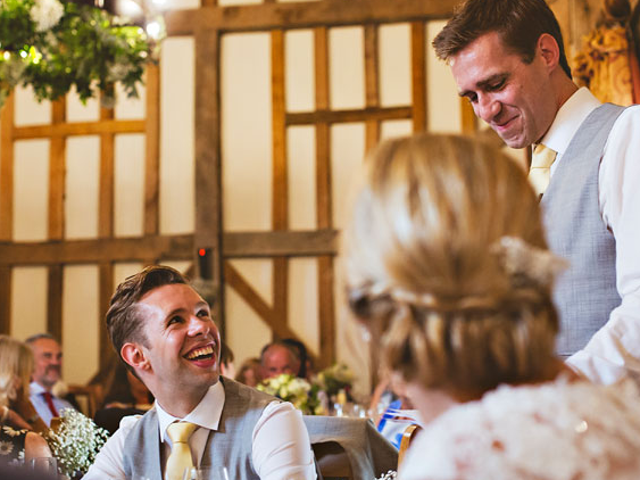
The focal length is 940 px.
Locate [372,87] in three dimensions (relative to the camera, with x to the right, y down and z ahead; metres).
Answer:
(0.50, -1.46, 9.10)

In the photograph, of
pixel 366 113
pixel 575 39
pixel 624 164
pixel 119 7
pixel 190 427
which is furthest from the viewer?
pixel 366 113

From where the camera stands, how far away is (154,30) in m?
4.82

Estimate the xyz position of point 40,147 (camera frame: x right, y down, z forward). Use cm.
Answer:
(-284, -94, 952)

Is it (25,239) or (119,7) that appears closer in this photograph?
(119,7)

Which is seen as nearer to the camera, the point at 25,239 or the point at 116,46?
the point at 116,46

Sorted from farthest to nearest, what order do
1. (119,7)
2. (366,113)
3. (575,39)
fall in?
1. (366,113)
2. (575,39)
3. (119,7)

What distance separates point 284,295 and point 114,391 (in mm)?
3254

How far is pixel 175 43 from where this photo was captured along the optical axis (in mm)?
9438

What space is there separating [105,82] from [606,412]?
14.3 ft

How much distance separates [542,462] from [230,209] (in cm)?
844

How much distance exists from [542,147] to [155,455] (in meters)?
1.16

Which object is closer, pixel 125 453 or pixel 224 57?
pixel 125 453

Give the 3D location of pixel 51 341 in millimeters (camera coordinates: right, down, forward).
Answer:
(-1962, 744, 6813)

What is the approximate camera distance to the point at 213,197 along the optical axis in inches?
359

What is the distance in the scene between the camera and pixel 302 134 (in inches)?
362

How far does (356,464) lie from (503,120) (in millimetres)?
1154

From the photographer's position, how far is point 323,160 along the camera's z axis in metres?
9.10

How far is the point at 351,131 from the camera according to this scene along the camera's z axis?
360 inches

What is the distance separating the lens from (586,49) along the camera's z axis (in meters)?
5.22

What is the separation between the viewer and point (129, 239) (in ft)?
30.3

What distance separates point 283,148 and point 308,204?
1.96 ft

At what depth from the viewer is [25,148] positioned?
953cm
